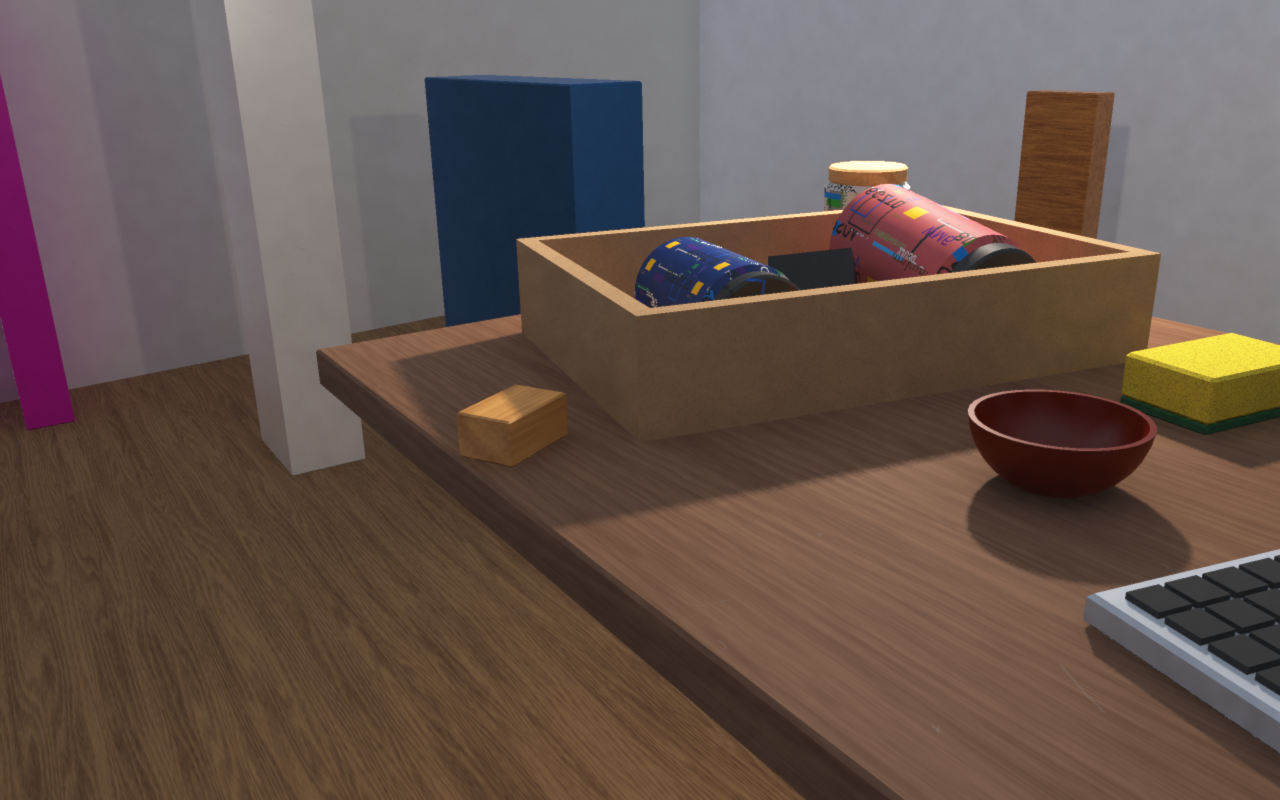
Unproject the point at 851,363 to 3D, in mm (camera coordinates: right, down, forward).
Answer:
(130, -22, 635)

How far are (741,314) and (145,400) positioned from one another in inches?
137.16

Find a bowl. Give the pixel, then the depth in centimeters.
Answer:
(1060,429), 55.7 centimeters

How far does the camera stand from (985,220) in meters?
0.841

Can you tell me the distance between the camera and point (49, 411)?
3.353 meters

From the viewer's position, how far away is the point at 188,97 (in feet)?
12.273

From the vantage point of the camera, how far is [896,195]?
0.780 metres

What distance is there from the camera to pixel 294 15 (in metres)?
2.611

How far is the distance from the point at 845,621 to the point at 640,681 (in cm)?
161.9

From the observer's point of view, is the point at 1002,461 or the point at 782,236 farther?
the point at 782,236

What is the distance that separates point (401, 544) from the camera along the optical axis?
252.2 cm

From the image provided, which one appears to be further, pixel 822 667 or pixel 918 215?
pixel 918 215

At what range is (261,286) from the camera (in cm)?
278.8

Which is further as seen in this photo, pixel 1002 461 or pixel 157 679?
pixel 157 679

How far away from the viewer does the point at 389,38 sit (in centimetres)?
415.4

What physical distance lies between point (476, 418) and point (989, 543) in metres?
0.272

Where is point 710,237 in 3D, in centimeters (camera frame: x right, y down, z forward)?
(5.8, -13.3, 84.7)

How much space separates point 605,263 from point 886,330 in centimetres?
26.5
